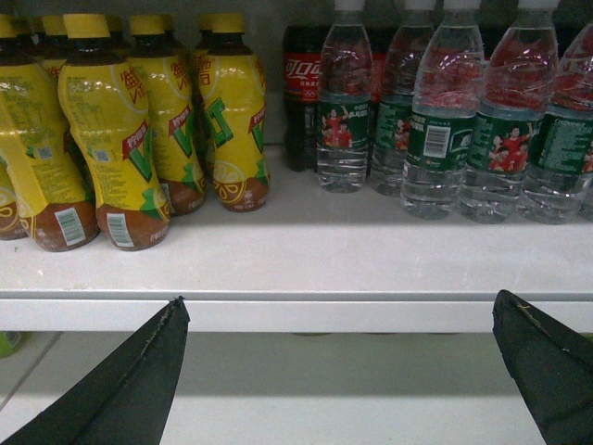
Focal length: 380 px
- Please report the distance between the lens and the spot at (415, 70).
- 39.4 centimetres
- Determine whether the spot at (25, 300) is positioned farther from the camera than the spot at (84, 231).
- no
- is the spot at (271, 194) behind the spot at (568, 347) depth-wise
- yes
